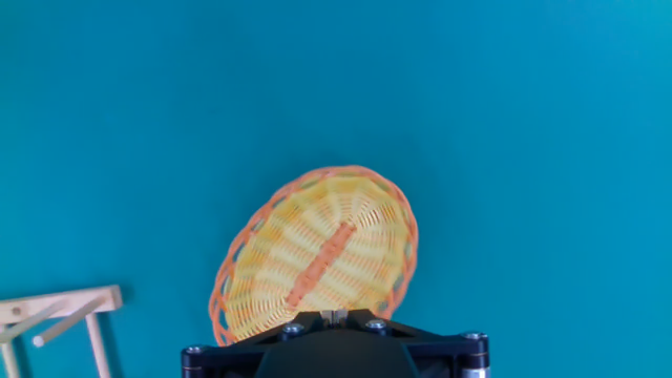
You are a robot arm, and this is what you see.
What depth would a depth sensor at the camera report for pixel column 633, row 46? 40.9 cm
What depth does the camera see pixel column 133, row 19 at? 43.9 cm
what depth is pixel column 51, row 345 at 48.8 cm
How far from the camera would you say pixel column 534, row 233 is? 43.8 cm
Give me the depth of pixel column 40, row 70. 45.2 cm
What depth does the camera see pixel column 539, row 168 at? 42.9 cm
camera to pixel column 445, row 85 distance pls 42.6 cm
